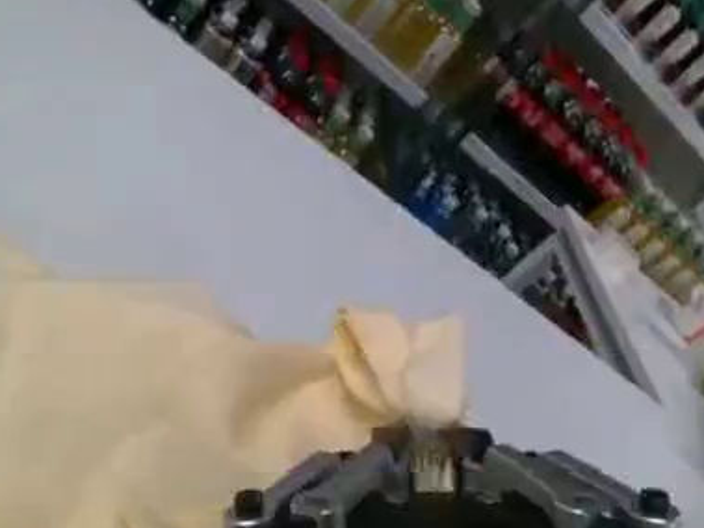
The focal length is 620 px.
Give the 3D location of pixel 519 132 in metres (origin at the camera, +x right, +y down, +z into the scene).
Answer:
(0.387, -0.301, 1.399)

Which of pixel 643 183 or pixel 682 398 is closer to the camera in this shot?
pixel 682 398

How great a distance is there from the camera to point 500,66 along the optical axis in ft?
3.91

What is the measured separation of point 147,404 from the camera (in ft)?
0.88

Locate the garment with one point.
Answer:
(404,369)

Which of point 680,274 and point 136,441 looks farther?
point 680,274

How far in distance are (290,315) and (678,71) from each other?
4.362ft

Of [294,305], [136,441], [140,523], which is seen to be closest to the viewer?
[140,523]

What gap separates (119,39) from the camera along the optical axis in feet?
1.50

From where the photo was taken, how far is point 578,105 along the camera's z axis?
1364 mm

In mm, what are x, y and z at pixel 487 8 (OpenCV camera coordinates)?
(287, -536, 1288)

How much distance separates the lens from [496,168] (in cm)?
138.8

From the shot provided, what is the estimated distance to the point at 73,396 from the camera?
0.811ft

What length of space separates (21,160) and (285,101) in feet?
3.46

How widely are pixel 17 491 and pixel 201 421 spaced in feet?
0.27

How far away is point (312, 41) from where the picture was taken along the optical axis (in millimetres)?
1400

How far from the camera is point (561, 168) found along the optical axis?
1441 mm

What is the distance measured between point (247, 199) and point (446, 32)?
3.183 ft
